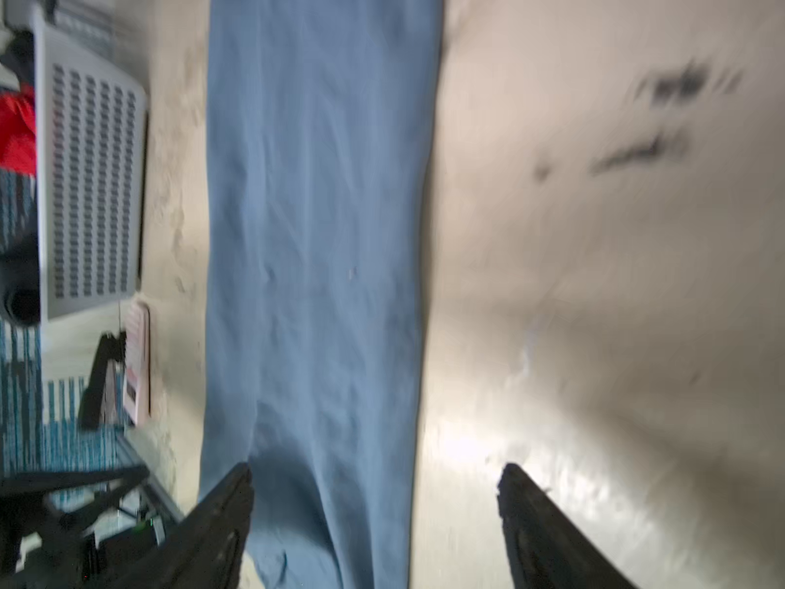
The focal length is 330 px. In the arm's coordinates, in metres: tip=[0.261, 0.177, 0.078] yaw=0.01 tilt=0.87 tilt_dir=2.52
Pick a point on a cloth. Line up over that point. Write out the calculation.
Cloth: pixel (325, 70)
Where the gripper would land: (474, 419)
Gap right in the picture: about -0.078 m
Gap up in the picture: about 0.164 m
Picture right, in the arm's axes = (cos(yaw), sin(yaw)) = (cos(0.01), sin(0.01)) = (1.000, 0.010)
Picture up, in the arm's axes = (-sin(yaw), cos(yaw)) = (-0.010, 1.000)
Move = gap right * picture right + gap up * picture up = -0.078 * (1.000, 0.010) + 0.164 * (-0.010, 1.000) = (-0.080, 0.163) m
Goal = tip + move = (0.261, 0.177) + (-0.080, 0.163) = (0.181, 0.340) m
Distance to move = sqrt((-0.080)^2 + 0.163^2) = 0.182 m
Lined up to begin with (within 0.02 m)? 0.182 >= 0.02, so no
